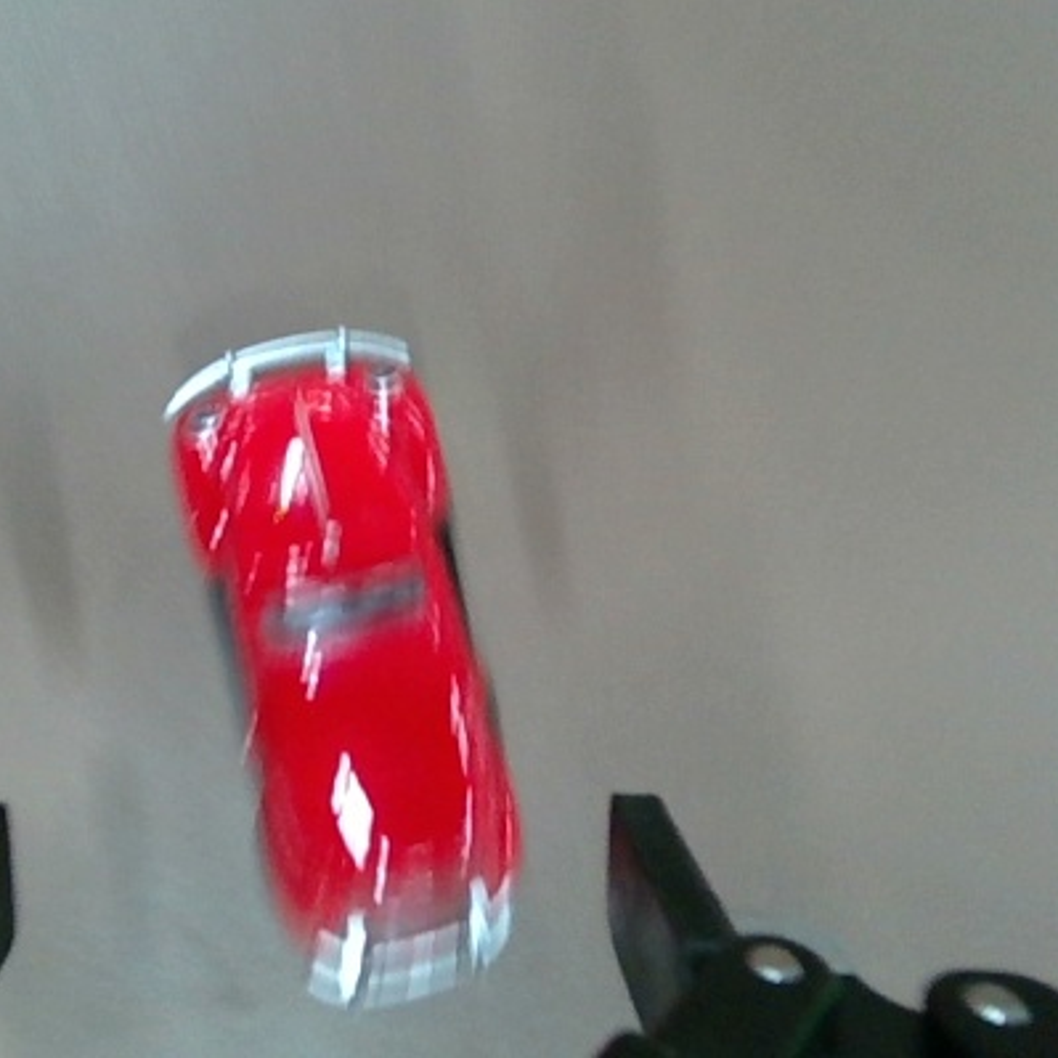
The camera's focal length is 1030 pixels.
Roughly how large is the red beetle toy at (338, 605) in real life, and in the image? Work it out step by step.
True span ≈ 13.0 cm
Edge pixels: (282, 341), (422, 995)
Apparent span = √((422 - 282)² + (995 - 341)²) = 669 px
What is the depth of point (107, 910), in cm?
19.1
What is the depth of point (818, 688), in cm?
20.9
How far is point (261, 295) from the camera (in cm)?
18.9
